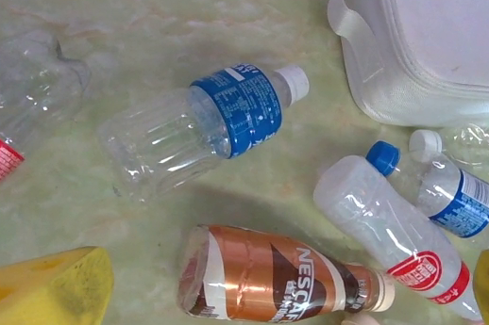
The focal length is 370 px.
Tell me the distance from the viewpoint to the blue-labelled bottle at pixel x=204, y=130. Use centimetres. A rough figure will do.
Its depth is about 25 cm.

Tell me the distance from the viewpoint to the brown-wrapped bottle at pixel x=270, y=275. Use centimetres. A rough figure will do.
Its depth is about 23 cm.

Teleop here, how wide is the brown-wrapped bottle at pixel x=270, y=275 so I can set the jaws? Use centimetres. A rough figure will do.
Maybe 5 cm.

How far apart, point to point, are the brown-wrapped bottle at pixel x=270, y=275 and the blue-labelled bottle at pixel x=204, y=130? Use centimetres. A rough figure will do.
Estimated: 10 cm.

